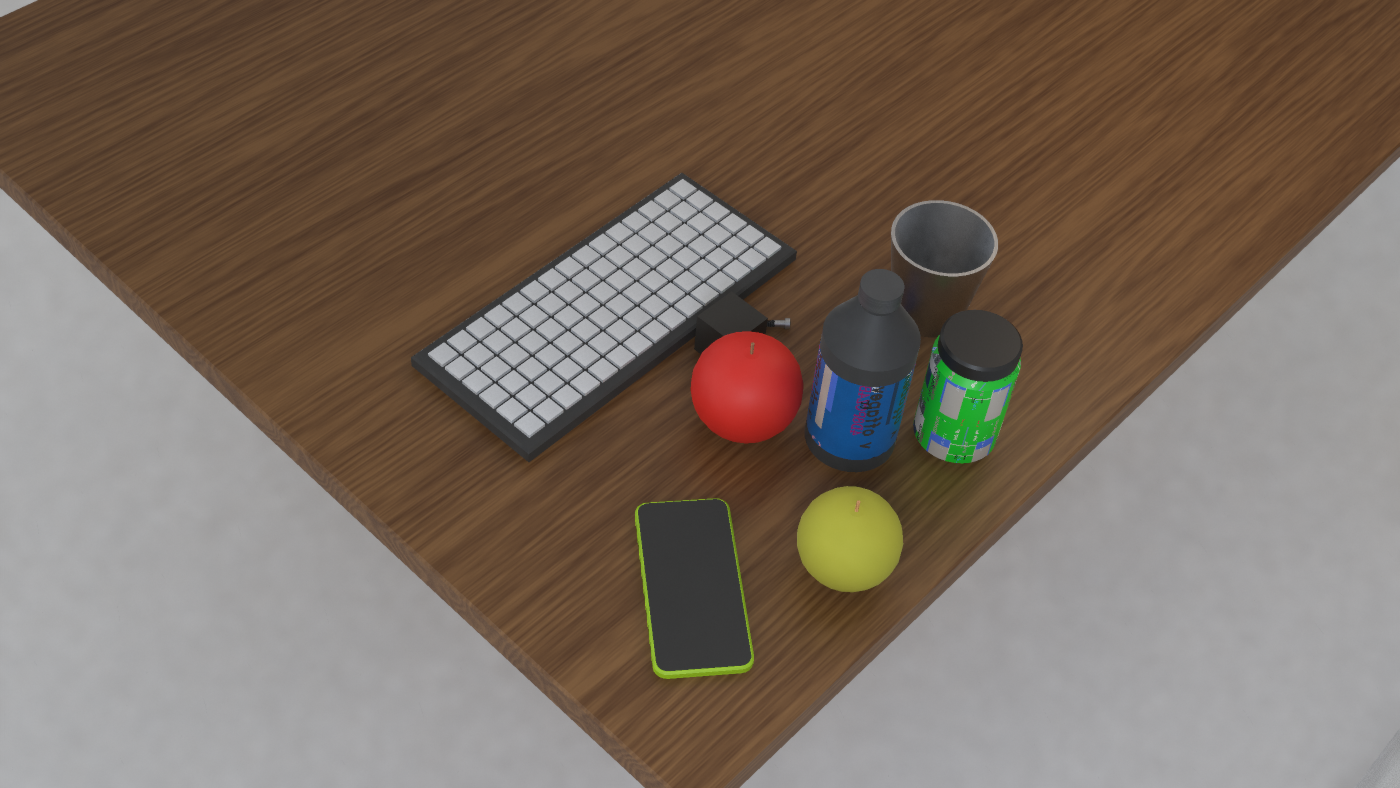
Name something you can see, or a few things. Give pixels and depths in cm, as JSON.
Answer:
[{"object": "phone", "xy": [693, 589], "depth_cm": 112.1}, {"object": "jar", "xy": [968, 386], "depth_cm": 114.5}]

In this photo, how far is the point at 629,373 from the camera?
4.051 feet

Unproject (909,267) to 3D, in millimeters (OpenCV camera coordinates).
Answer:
(159, -96, 1237)

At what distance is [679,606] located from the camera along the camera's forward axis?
1.111m

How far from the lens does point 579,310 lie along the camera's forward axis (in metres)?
1.270

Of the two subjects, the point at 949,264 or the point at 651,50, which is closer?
the point at 949,264

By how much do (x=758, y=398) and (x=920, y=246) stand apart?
0.230 m

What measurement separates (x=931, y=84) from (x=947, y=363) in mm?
444

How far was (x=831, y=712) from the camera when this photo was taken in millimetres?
1780

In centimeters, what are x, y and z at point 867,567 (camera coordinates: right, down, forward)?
(11.3, 11.7, 109.3)

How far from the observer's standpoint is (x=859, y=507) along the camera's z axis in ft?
3.611

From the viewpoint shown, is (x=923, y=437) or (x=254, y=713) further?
(x=254, y=713)

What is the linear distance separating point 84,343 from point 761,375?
1208 millimetres

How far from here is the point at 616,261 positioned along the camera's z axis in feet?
4.283

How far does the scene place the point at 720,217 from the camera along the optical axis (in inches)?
52.98

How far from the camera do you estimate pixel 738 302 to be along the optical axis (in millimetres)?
1256

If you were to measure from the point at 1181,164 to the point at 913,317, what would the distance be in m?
0.344

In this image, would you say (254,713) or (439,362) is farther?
(254,713)
